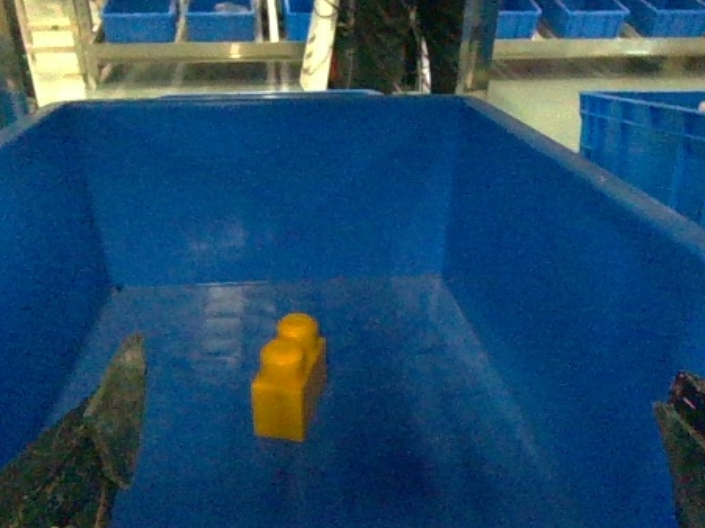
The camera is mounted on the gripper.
Query: Tell me whether the spot at [696, 165] is closer to the camera than the yellow block at [292, 378]. (yes/no)
Result: No.
Query: Estimate how far from the lens the spot at [592, 127] is. I need it in inches. A rough figure will do.
Result: 37 inches.
Query: I'd like the distance from the camera to the spot at [268, 442]. I need it in inches. A rough figure will do.
Result: 16 inches.
Query: What's the distance to the spot at [154, 342] from the camera position, in inches? A rough figure will do.
Result: 19 inches.
Query: Is it the spot at [505, 141] or the spot at [699, 409] that's farther from the camera?
Result: The spot at [505, 141].
Query: Give me the direct distance from the spot at [268, 442] to the yellow block at [292, 378]. I need it in inches. A rough figure will do.
Result: 2 inches.
Query: Tell me the distance from the viewpoint to the spot at [660, 411]. I need it in inches. A rough figure will do.
Result: 4 inches.
Query: dist the spot at [592, 127] to the spot at [699, 409], in inches? A rough figure will do.
Result: 37 inches.
